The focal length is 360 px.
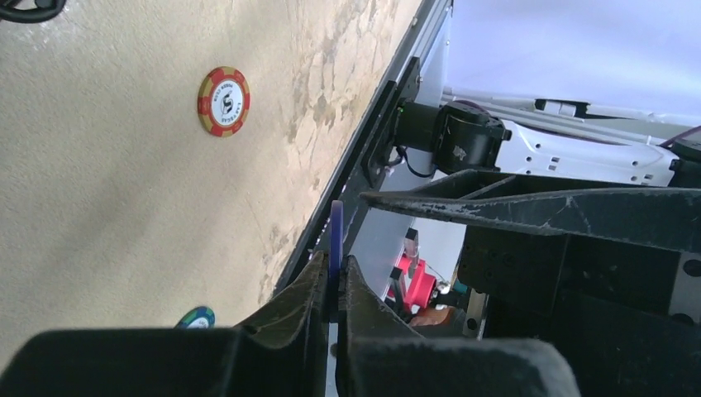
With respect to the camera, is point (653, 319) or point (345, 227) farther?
point (345, 227)

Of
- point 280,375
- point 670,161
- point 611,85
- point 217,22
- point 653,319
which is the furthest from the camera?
point 611,85

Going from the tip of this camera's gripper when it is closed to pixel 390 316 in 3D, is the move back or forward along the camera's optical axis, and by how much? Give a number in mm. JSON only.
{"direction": "back", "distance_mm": 65}

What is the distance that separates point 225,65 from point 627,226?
203mm

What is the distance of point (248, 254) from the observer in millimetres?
279

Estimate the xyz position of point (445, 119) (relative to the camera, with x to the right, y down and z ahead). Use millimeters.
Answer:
(116, -107, 462)

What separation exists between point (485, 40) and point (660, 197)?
0.65 metres

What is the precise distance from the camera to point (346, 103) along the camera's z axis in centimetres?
36.8

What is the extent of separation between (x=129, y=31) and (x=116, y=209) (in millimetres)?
78

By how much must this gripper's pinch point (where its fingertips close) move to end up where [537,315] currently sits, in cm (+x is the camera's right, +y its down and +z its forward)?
(9.2, 2.8, 1.4)

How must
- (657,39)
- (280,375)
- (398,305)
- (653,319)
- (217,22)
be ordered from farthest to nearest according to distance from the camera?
(398,305)
(657,39)
(217,22)
(653,319)
(280,375)

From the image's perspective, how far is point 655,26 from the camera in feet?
1.79

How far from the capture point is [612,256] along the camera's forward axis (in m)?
0.15

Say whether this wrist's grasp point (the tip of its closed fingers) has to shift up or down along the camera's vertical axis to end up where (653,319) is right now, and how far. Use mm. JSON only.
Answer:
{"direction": "down", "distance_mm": 19}

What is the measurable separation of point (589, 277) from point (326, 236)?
0.30 metres

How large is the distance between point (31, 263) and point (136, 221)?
1.74 inches

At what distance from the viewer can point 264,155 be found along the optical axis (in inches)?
10.23

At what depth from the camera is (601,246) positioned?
0.488 feet

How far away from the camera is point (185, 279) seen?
22.1 cm

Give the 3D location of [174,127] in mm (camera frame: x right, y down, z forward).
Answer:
(-92, -37, 179)

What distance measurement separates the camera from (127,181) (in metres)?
0.16

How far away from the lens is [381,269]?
0.78 metres

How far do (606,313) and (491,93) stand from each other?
73.5 centimetres

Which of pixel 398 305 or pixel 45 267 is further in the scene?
pixel 398 305

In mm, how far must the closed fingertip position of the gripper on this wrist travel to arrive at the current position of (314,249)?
255

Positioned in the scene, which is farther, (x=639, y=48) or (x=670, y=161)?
(x=639, y=48)

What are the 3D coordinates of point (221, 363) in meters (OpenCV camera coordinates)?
(-0.012, 0.015, 0.032)
